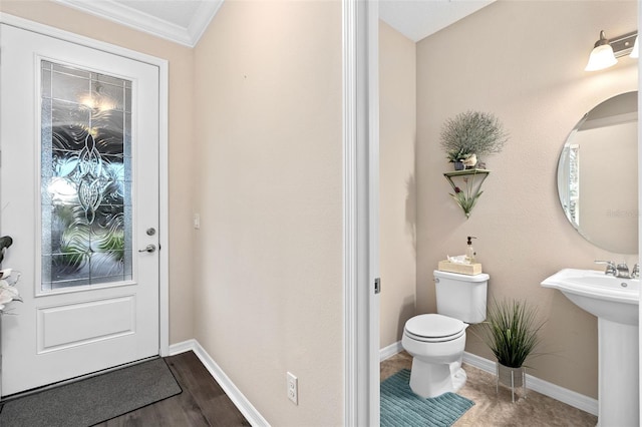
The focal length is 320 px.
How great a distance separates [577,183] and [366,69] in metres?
1.59

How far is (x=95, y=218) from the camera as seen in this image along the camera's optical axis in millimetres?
2232

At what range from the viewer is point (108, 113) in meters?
2.28

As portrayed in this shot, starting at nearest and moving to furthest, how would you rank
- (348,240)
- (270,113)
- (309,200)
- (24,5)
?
(348,240) < (309,200) < (270,113) < (24,5)

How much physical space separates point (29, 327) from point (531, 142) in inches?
135

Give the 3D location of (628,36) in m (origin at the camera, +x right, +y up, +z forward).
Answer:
(1.62, 0.93, 1.67)

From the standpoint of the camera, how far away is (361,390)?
1122mm

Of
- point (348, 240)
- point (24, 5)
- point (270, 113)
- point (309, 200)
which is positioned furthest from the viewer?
point (24, 5)

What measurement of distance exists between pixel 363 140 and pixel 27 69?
7.49 ft

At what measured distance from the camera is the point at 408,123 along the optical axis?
270 centimetres

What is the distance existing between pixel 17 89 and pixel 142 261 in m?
1.33

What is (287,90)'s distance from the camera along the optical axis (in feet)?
4.77

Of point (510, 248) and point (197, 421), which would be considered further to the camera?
point (510, 248)

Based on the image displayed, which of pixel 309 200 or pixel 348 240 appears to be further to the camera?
pixel 309 200

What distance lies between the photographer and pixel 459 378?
215cm

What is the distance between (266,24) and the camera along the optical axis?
1.62 meters

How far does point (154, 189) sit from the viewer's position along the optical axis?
2457mm

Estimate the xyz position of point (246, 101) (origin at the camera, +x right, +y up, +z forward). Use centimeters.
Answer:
(-43, 64, 181)

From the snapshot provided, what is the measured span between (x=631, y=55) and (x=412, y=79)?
4.62 feet

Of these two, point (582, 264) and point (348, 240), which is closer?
point (348, 240)

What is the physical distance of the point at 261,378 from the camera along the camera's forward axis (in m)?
1.68

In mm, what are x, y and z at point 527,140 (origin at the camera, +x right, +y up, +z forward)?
(1354, 478, 2084)

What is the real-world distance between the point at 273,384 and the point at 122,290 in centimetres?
146
